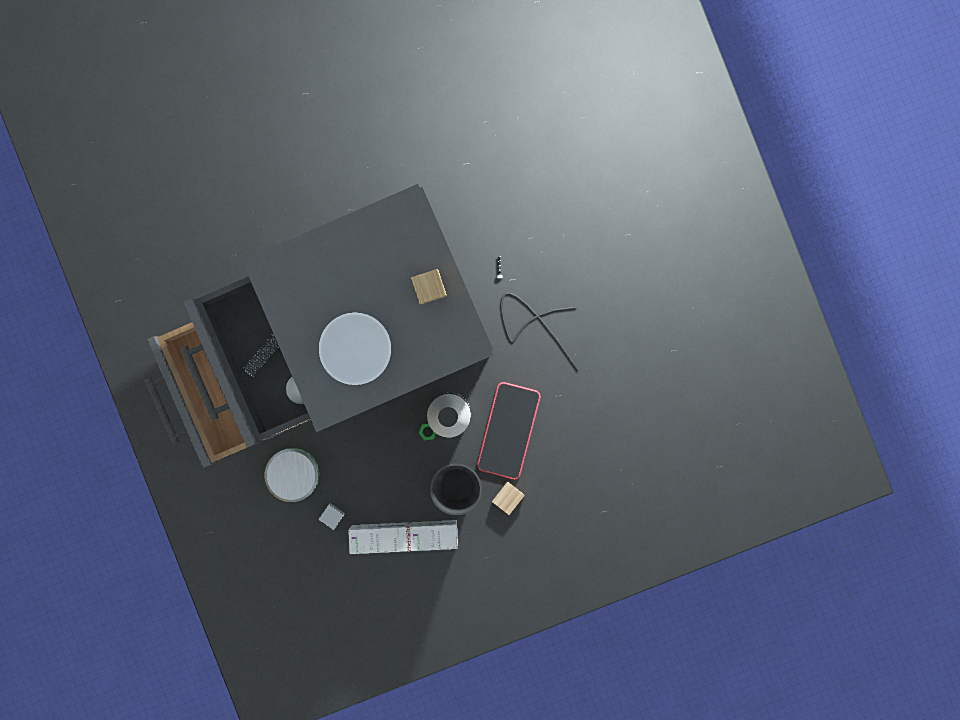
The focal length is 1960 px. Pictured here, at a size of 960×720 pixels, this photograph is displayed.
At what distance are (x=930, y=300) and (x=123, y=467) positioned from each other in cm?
169.0

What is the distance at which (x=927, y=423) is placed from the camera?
13.193 feet

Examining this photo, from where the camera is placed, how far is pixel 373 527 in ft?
10.125

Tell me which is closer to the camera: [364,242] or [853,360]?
[364,242]

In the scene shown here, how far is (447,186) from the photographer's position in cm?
314.9

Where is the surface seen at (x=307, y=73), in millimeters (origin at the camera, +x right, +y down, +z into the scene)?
(-277, -460, 3148)

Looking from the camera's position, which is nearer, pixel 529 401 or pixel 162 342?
pixel 162 342

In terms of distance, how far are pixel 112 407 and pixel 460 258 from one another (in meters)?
1.163

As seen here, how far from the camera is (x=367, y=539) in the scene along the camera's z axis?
10.058 ft

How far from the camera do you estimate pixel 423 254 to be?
2.553 metres

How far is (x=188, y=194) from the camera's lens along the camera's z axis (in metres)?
3.149

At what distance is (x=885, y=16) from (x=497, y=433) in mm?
1445

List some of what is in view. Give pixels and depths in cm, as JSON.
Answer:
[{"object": "bowl", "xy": [354, 348], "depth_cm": 255.0}, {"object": "cup", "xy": [456, 489], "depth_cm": 314.6}]

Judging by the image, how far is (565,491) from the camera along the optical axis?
10.335 feet

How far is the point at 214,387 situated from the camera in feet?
9.903

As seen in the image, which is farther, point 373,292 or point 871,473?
point 871,473

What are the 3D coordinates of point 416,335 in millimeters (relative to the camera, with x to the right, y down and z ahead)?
(-83, -32, 2554)

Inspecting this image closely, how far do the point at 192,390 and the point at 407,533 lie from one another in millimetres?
402
